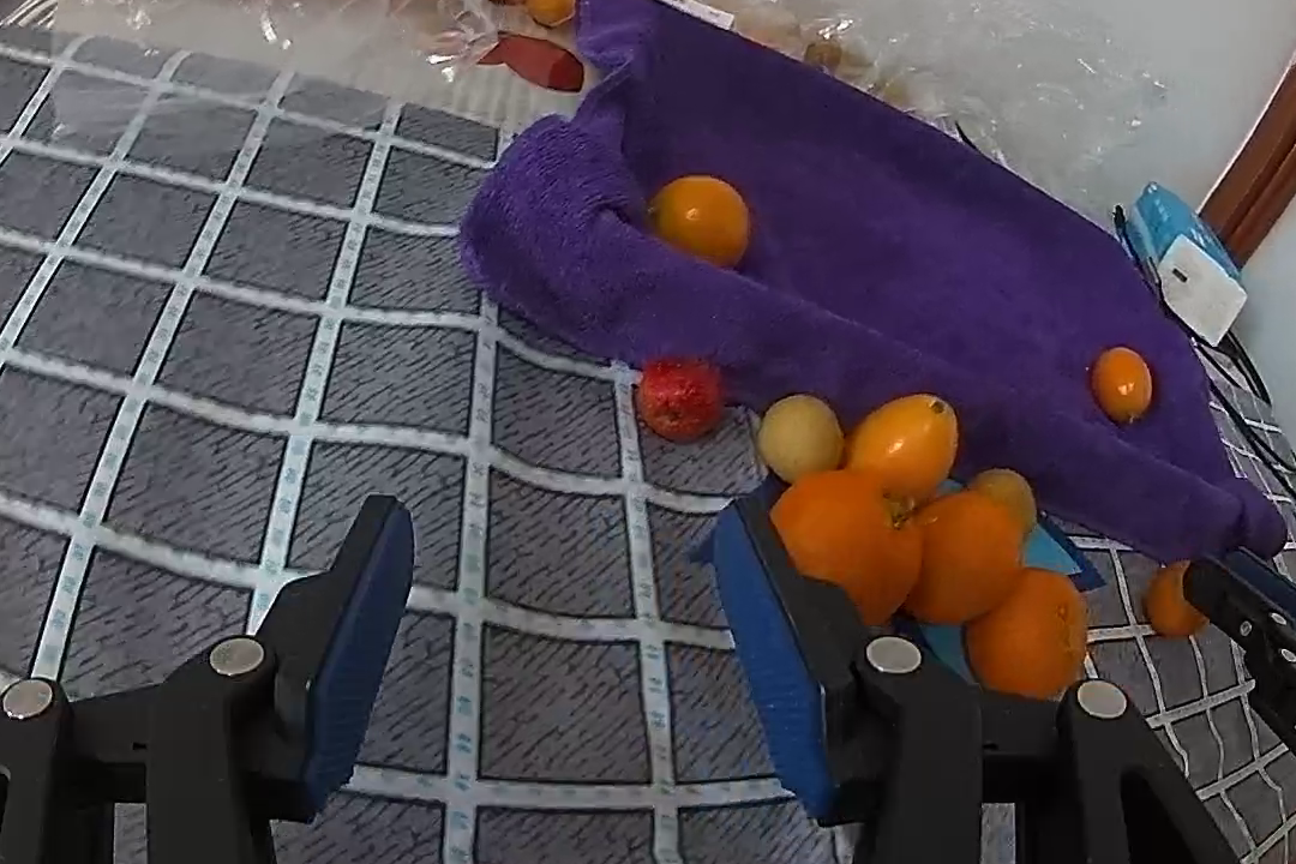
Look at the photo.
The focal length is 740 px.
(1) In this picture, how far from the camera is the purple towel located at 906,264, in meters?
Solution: 0.302 m
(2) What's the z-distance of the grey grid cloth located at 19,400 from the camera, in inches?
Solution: 5.5 in
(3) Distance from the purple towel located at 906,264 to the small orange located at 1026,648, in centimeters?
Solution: 18.7 cm
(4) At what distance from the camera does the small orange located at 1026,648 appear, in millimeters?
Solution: 155 mm
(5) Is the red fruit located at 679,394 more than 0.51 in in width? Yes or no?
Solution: Yes
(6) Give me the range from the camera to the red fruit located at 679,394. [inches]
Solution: 7.5 in
